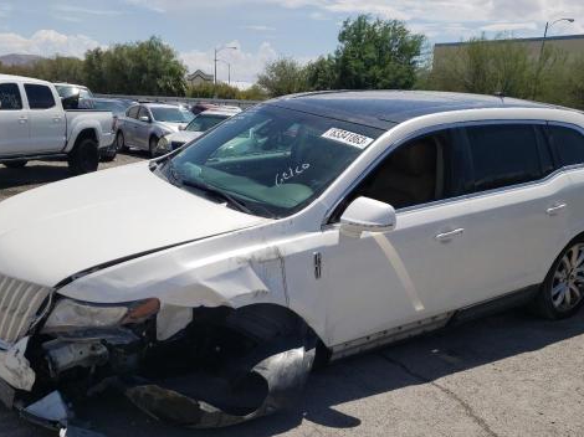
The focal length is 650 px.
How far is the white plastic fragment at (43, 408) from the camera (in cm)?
331.4
